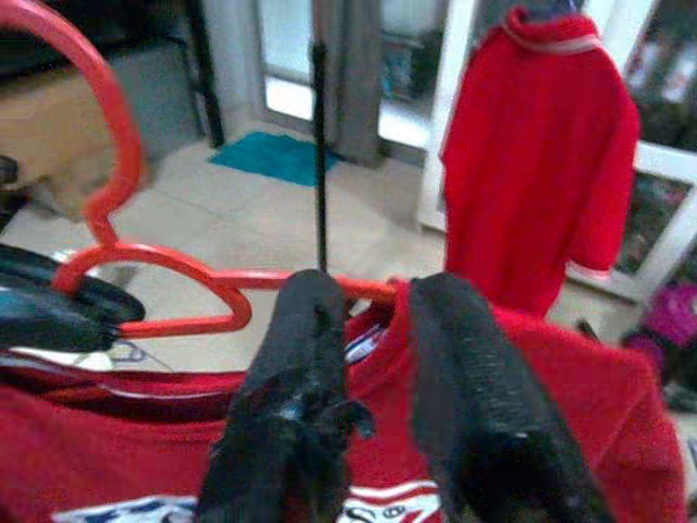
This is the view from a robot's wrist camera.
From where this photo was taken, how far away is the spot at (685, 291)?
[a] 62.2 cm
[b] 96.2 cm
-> b
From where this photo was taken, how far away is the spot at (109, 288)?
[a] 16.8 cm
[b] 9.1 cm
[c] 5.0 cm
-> a
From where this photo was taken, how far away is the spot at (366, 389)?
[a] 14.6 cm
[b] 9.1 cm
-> a
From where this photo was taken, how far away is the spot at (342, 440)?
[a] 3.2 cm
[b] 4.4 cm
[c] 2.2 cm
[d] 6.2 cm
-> d
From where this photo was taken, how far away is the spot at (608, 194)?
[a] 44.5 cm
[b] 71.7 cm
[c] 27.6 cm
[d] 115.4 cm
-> a
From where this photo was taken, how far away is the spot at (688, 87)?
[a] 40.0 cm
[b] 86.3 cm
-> b
